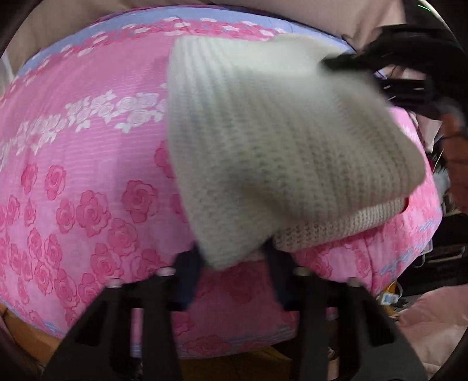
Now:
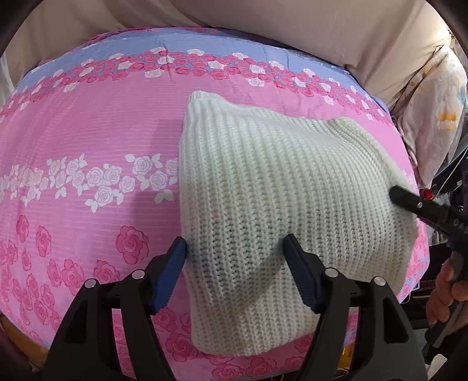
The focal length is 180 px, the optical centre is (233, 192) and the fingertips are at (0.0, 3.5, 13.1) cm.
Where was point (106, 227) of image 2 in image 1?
[142, 144]
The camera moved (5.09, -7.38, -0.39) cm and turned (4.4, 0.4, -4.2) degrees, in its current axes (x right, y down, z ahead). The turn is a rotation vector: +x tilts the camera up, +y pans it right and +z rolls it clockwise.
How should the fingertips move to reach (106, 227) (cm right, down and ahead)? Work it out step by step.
Same point in image 1: (142, 144)
Lens distortion: too large to triangulate
Estimated depth ≈ 14.9 cm
Right of the camera ≈ -13.1 cm
Down from the camera ≈ 3.7 cm
From the fingertips = (right, down, depth) - fingertips = (-13.1, 3.7, 14.9) - (0.0, 3.5, 13.1) = (-13.1, 0.2, 1.8) cm
Would the fingertips close on that exact spot? no
